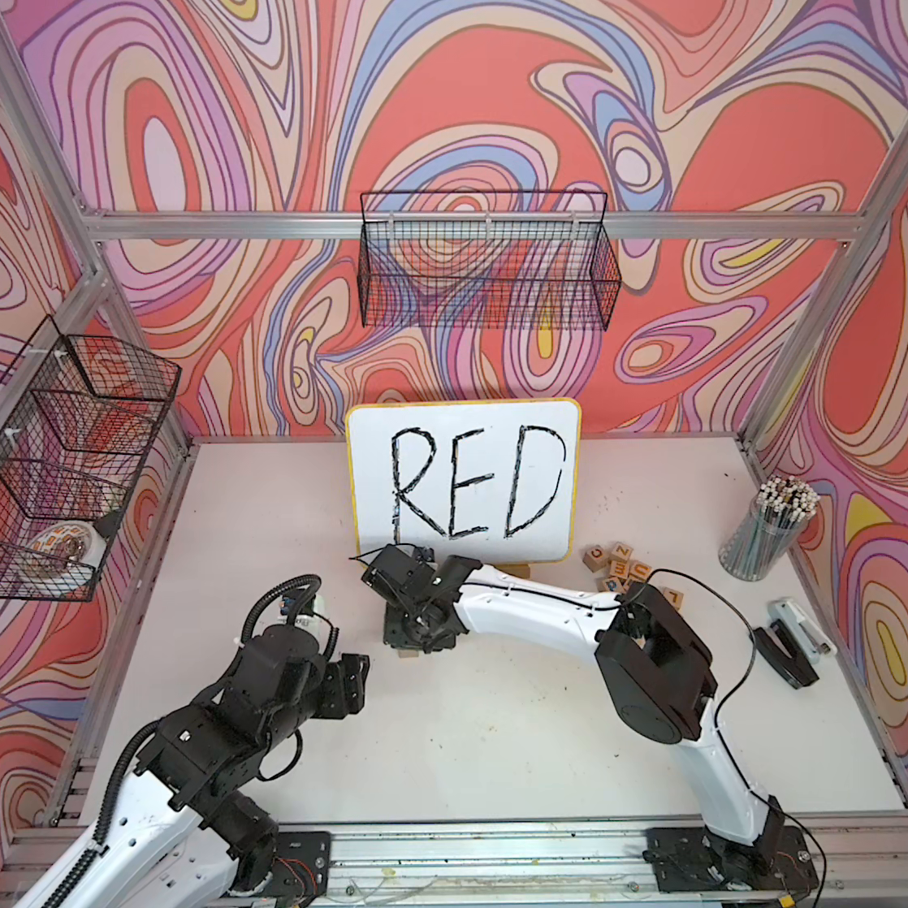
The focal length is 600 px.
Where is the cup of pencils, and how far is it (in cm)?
(784, 505), 88.7 cm
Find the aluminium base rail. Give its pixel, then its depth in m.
(459, 891), 0.739 m
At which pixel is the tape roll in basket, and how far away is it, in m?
(82, 542), 0.737 m
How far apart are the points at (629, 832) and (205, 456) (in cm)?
99.9
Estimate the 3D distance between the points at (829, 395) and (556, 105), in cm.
66.7
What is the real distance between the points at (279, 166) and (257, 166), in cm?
3.3
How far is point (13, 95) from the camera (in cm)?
75.6
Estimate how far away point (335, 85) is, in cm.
79.7
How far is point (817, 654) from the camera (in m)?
0.905
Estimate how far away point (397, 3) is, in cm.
73.2
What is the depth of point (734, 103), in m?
0.811
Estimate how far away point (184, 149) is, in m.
0.847
